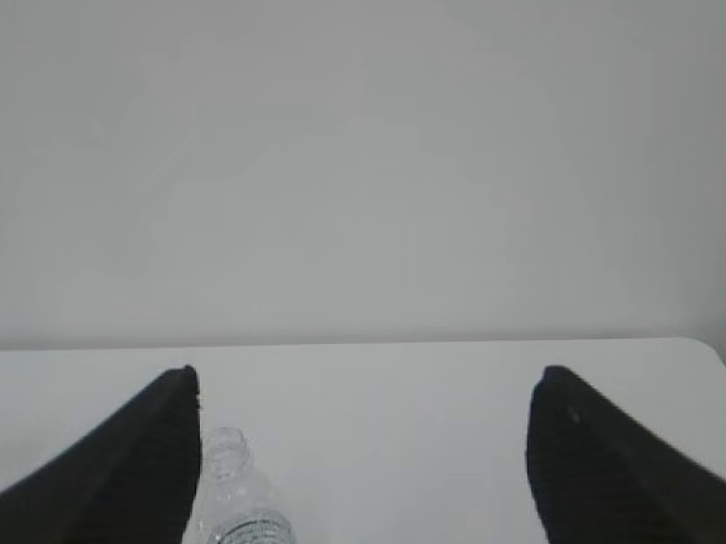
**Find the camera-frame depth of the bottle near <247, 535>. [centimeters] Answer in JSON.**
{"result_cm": 39}

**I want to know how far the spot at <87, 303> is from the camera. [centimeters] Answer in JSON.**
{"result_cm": 77}

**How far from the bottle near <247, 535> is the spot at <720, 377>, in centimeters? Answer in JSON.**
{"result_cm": 50}

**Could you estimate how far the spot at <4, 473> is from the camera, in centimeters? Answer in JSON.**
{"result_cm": 61}

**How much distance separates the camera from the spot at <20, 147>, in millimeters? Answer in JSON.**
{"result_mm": 658}

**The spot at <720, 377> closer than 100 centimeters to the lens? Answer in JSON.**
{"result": true}

